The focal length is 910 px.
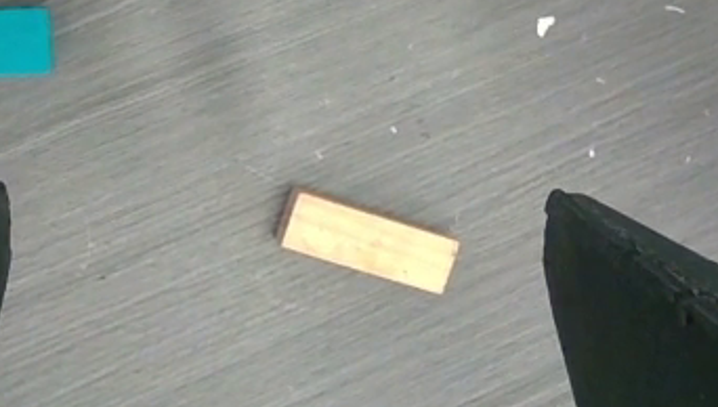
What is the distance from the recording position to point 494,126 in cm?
40.8

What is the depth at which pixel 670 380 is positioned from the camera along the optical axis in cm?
10.7

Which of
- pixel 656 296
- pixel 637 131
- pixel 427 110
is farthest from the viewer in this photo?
pixel 637 131

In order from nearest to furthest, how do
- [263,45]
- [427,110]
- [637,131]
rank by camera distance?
[263,45]
[427,110]
[637,131]

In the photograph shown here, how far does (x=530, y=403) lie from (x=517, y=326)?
38 mm

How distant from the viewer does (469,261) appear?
1.369 feet

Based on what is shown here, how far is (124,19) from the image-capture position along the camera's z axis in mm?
357

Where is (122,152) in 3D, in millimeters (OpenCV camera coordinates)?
(-97, -21, 367)

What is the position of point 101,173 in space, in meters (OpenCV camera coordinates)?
(-0.106, -0.013, 0.366)

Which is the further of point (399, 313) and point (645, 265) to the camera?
point (399, 313)

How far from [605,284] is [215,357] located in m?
0.290

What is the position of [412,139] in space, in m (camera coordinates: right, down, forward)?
(0.023, -0.029, 0.399)

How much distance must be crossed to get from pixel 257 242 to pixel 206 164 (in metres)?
0.040

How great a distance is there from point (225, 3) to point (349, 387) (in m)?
0.177

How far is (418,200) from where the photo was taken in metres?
0.405

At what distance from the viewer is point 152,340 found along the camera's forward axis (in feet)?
1.266

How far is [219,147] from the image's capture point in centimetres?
37.7

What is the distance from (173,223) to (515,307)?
0.161 meters

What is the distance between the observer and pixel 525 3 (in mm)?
400

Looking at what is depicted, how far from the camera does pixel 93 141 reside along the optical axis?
1.191 ft

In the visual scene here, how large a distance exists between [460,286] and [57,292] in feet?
0.575

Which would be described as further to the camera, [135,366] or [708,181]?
[708,181]
